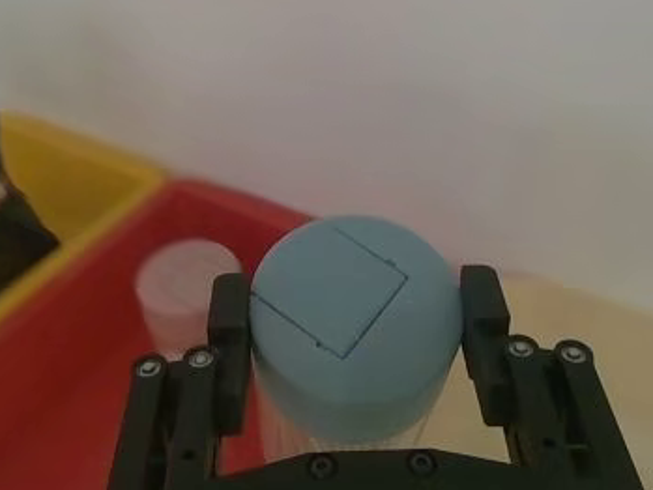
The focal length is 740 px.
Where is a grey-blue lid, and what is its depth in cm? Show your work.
Position in the image: (347, 324)
Opposite edges: (251, 331), (461, 331)
Apparent size = 461 - 251 = 210 px
Physical size ≈ 4.6 cm
Depth = focal length * physical size / apparent size = 740 * 4.6 / 210 = 16.2 cm
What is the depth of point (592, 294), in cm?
33.5
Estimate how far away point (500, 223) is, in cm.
34.4
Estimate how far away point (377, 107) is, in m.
0.347
